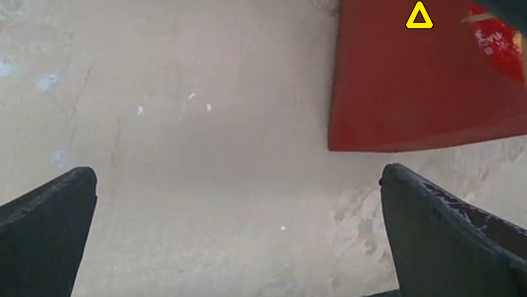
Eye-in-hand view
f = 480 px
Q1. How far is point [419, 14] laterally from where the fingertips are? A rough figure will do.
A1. Something like 16 cm right.

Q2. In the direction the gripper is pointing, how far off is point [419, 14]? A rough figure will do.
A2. About 29 cm, forward only.

